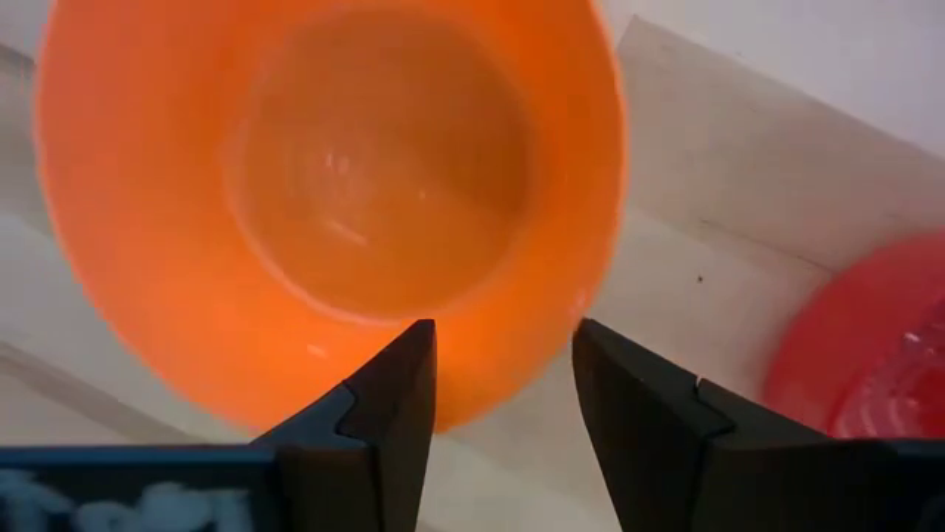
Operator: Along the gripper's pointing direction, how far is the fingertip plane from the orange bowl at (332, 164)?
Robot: ~0.044 m
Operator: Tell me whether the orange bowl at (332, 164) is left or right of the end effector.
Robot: left
